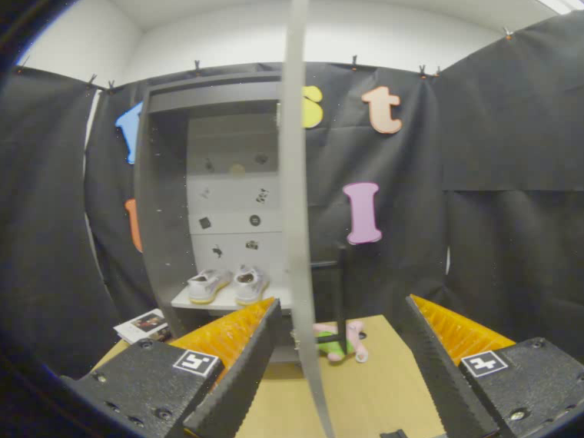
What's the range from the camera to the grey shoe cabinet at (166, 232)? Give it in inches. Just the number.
25.7
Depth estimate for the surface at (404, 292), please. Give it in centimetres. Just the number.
105.8
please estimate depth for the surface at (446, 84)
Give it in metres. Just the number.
0.832
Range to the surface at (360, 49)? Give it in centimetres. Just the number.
91.0
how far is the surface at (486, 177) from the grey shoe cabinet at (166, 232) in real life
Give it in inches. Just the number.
45.7
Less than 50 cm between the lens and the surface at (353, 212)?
nope
